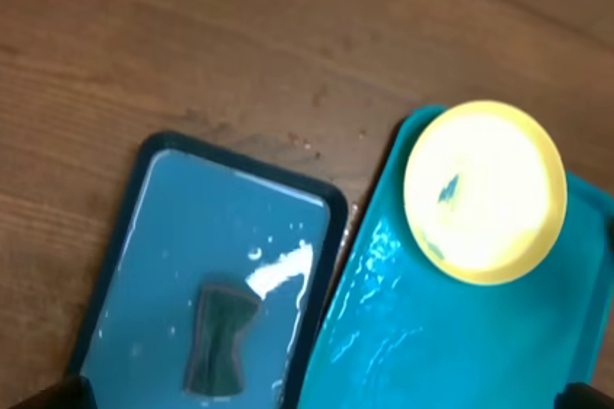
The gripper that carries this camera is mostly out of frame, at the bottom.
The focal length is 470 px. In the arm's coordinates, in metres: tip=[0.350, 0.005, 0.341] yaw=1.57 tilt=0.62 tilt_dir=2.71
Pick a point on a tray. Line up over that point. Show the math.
Tray: at (470, 395)
Spot straight below the gripper: (214, 308)
Error right in the image ≈ 0.262 m
Error up in the image ≈ -0.091 m
Image right, in the arm's axes = (cos(yaw), sin(yaw)) = (cos(1.57), sin(1.57)) = (0.001, 1.000)
Image up, in the arm's axes = (-sin(yaw), cos(yaw)) = (-1.000, 0.001)
Move = error right × image right + error up × image up = 0.262 × (0.001, 1.000) + (-0.091) × (-1.000, 0.001) = (0.091, 0.262) m
Goal = tip + move = (0.350, 0.005) + (0.091, 0.262) = (0.441, 0.267) m
Distance to move = √(0.091² + 0.262²) = 0.277 m
Already lined up (within 0.02 m)? 0.277 ≥ 0.02, so no
